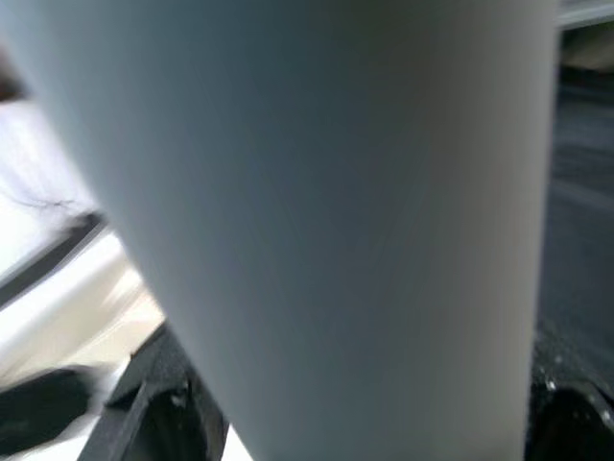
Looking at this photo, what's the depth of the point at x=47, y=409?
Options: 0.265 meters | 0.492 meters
0.265 meters
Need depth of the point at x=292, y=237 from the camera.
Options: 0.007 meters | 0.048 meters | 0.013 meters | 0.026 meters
0.048 meters
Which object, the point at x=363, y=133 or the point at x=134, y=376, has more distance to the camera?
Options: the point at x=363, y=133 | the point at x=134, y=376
the point at x=134, y=376
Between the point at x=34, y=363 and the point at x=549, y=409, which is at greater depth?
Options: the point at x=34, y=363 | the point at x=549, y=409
the point at x=34, y=363
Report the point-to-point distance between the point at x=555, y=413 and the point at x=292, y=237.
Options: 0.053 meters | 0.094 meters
0.053 meters
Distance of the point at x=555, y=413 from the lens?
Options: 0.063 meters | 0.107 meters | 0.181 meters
0.063 meters
